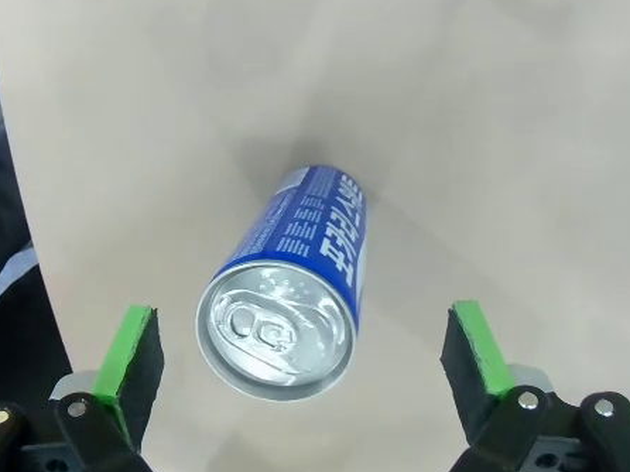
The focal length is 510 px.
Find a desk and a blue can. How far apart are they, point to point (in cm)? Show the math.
Desk: pixel (492, 77), depth ~ 24.1 cm
Blue can: pixel (287, 290), depth ~ 15.3 cm
Difference in the image plane ~ 13.8 cm
Depth difference = 24.1 - 15.3 = 8.8 cm
Total distance = sqrt(difference in the image plane**2 + depth difference**2) = sqrt(13.8**2 + 8.8**2) = 16.4 cm
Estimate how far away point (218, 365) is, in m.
0.16
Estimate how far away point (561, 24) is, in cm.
22.6
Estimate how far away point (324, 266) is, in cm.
15.6
